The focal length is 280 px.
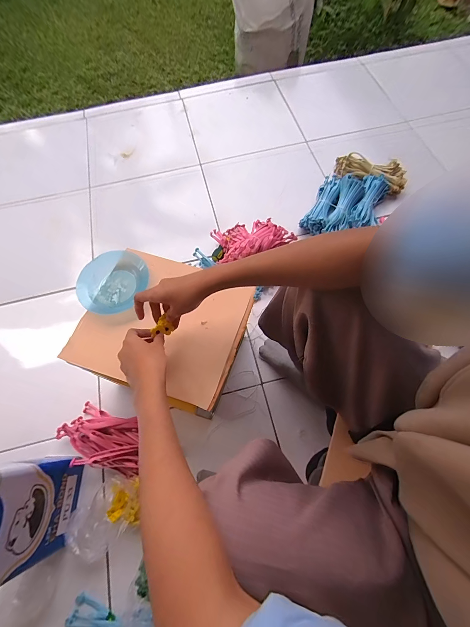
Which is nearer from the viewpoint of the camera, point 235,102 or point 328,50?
point 235,102

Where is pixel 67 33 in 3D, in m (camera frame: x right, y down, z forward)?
(-1.040, -1.741, 1.739)

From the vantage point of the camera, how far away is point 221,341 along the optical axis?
1.579 ft

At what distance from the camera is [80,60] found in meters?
1.610

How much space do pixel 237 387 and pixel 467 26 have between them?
2.605 metres

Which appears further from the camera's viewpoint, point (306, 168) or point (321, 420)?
point (306, 168)

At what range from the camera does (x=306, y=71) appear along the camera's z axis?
109.7cm

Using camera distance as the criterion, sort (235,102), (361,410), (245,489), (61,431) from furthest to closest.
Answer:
(235,102), (61,431), (361,410), (245,489)

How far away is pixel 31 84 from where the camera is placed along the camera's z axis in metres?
1.525

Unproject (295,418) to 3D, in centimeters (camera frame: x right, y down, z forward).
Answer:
(14.3, 24.7, 65.7)

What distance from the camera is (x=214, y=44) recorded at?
169.8cm

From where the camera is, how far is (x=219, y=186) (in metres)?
1.101

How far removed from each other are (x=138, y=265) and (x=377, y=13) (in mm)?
2012

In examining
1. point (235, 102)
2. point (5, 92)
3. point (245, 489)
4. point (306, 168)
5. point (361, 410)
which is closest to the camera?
point (245, 489)

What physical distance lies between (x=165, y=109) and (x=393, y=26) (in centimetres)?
143.7

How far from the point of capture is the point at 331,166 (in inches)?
39.45

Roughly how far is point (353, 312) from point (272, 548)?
0.905 ft

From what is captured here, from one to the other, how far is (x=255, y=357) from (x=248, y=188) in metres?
0.729

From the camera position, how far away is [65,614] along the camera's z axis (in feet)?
1.710

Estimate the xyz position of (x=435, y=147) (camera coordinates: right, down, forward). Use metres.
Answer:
(0.749, -0.619, 1.046)

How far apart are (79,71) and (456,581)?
2.285m

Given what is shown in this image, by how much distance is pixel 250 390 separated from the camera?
2.233ft
